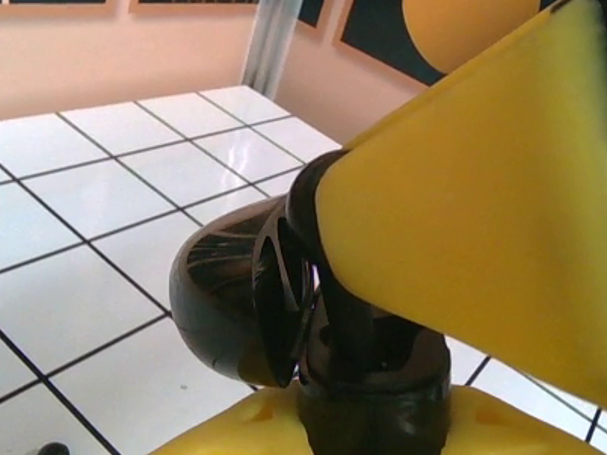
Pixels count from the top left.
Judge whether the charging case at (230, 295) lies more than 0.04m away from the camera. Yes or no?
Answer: yes
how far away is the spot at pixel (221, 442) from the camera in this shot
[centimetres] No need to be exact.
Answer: 7cm from the camera.
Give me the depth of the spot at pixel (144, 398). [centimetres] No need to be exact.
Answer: Looks like 39cm.
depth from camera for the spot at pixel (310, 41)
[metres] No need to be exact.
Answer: Close to 0.85m.
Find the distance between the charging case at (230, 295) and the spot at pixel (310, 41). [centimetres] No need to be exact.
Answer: Roughly 83cm.
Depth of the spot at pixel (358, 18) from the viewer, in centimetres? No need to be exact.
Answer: It's roughly 80cm from the lens.
